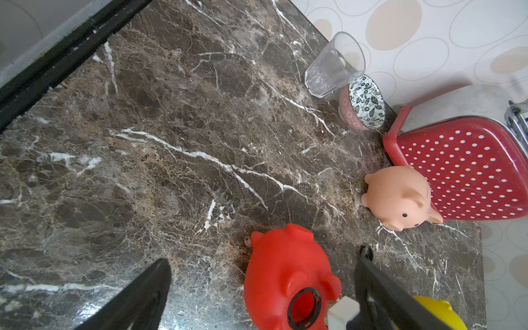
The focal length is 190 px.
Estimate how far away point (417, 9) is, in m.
0.387
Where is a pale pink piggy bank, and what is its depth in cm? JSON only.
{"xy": [396, 198], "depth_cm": 33.7}
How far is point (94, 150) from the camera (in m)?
0.220
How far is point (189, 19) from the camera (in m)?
0.306
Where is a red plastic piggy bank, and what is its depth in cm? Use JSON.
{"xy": [292, 284], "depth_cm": 19.4}
